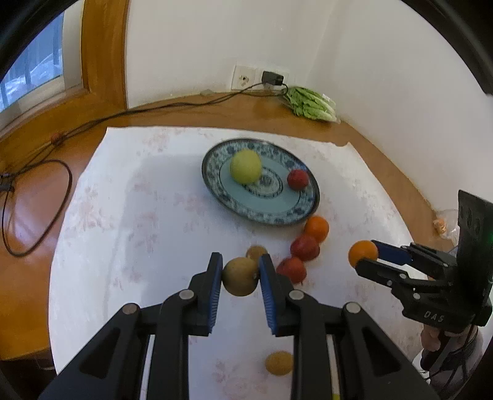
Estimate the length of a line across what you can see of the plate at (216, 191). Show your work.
True span ≈ 17.4 cm
Edge pixels: (204, 156), (317, 207)
Span in the image = √((317 − 204)² + (207 − 156)²) = 124 px
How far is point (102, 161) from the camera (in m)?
0.241
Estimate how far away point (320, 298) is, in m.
0.185
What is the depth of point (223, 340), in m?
0.143
